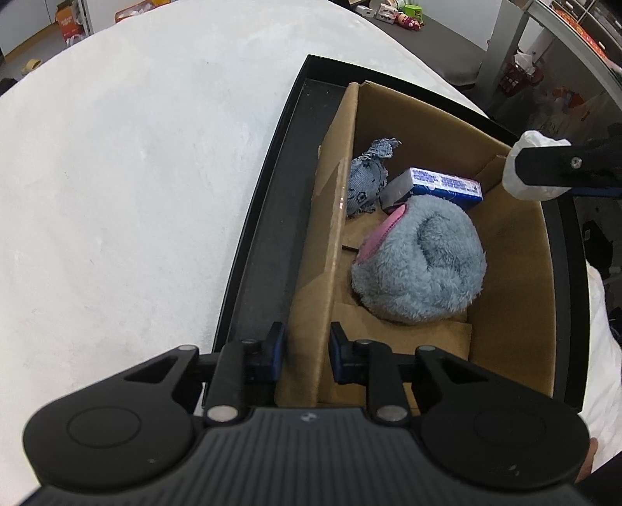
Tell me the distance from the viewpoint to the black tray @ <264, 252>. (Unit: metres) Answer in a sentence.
The camera depth at the black tray @ <264, 252> is 0.213 m.
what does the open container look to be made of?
It looks like brown cardboard.
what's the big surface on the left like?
white, smooth tabletop or cover
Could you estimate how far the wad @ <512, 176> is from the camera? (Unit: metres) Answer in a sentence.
In this image, the depth of the wad @ <512, 176> is roughly 0.118 m.
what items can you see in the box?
A fuzzy grey-blue plush with a pink part, a small blue denim-look item and a blue and white pack.
